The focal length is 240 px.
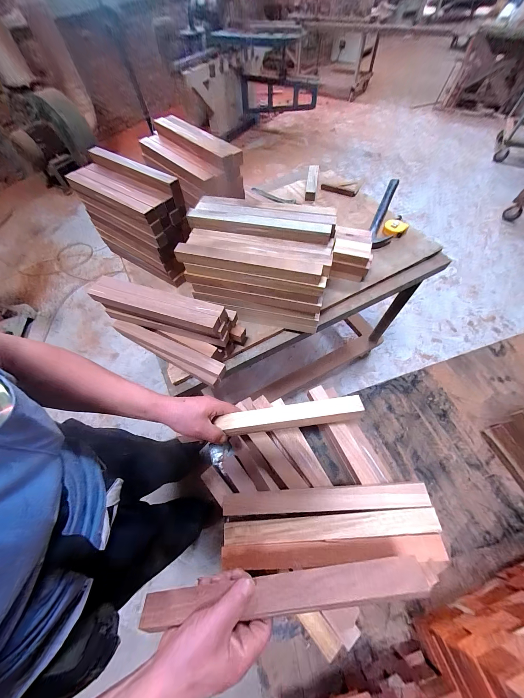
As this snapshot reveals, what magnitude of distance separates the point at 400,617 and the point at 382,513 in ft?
0.647

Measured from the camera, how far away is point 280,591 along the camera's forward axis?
0.275m

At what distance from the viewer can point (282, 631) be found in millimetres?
389

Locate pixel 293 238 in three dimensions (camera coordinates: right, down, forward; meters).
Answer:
(0.067, -0.249, 0.525)

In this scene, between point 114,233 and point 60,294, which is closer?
point 114,233

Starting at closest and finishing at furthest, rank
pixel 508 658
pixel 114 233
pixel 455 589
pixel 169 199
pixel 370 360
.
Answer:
1. pixel 508 658
2. pixel 455 589
3. pixel 169 199
4. pixel 114 233
5. pixel 370 360

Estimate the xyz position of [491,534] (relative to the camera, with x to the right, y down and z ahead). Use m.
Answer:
(0.421, 0.339, 0.448)

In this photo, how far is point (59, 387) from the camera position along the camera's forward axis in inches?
13.01

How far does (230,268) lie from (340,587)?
0.537 m

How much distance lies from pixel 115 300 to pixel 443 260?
98.4cm

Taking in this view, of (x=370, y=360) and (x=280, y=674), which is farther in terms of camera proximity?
(x=370, y=360)

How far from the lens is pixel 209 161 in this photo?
1.949 ft

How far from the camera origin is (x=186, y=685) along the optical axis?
0.732ft

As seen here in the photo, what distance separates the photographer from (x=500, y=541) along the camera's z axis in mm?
444

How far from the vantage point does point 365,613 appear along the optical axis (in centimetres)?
39.9

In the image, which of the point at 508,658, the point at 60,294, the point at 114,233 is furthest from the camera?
the point at 60,294

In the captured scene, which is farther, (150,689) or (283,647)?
(283,647)

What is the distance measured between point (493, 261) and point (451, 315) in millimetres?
651

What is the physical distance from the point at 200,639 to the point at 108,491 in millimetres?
213

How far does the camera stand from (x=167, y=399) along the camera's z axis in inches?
15.40

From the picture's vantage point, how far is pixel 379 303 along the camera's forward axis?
1546mm

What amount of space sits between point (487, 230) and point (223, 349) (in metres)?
2.465

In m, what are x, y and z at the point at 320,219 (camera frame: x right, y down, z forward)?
(0.124, -0.285, 0.516)
